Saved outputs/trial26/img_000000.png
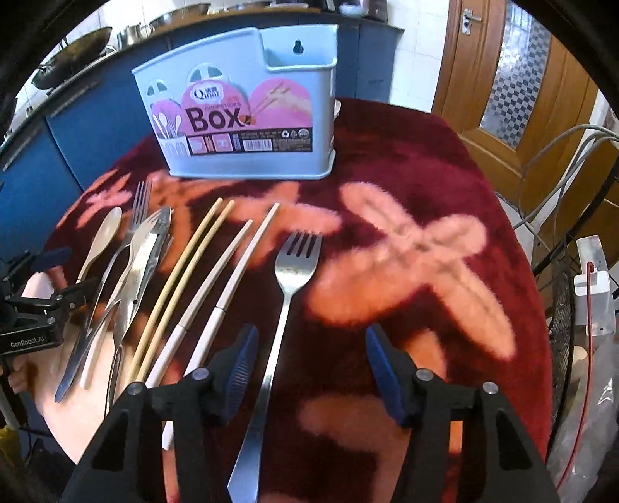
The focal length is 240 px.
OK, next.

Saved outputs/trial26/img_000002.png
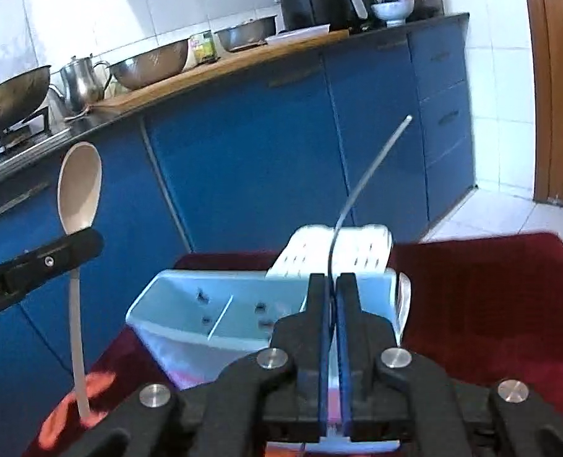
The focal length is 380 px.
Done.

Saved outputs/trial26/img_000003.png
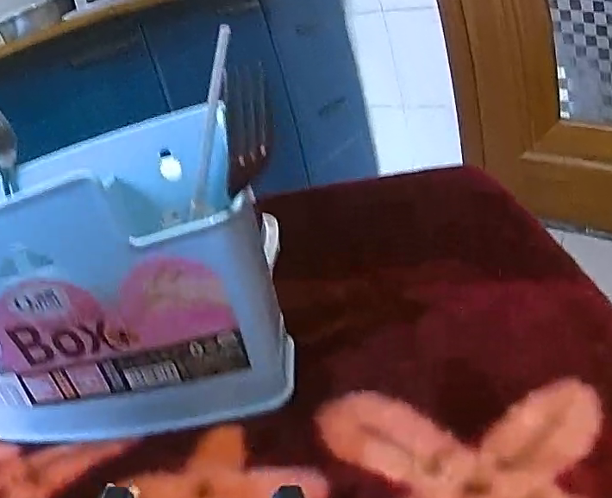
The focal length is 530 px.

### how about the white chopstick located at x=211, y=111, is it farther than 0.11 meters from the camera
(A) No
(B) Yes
B

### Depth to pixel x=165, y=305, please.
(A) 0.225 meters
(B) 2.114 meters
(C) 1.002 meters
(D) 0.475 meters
A

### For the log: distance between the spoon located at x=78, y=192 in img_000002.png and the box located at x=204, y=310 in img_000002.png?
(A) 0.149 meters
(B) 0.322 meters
A

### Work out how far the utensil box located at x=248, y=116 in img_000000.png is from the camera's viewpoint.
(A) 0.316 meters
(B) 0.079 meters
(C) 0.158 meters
C

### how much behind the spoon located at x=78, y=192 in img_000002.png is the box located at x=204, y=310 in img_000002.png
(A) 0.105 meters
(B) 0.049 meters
A

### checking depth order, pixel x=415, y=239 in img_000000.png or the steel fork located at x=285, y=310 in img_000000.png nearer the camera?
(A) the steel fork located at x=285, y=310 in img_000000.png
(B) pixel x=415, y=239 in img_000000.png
A

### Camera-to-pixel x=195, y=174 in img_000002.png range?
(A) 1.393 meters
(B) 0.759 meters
B

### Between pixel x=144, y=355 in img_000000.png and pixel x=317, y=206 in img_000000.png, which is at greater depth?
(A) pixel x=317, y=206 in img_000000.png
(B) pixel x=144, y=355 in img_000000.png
A

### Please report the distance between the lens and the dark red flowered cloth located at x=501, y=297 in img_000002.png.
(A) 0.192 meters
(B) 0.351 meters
B

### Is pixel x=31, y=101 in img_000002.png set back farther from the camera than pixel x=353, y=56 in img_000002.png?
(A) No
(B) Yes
A

